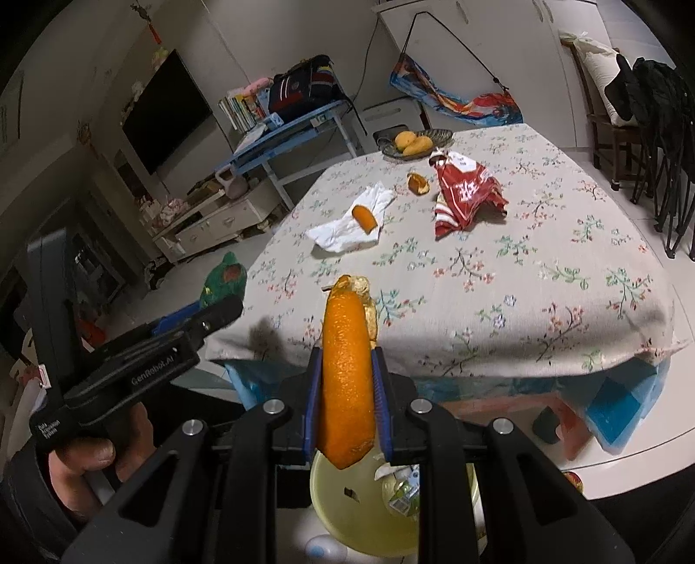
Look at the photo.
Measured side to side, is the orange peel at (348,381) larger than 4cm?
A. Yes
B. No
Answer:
B
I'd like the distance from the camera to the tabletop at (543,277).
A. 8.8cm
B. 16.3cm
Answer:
B
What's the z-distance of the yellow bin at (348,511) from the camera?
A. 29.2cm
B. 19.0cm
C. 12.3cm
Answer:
A
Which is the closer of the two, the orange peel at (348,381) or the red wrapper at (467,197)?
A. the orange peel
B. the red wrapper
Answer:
A
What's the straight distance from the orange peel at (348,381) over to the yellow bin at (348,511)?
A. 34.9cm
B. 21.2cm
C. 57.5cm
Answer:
A
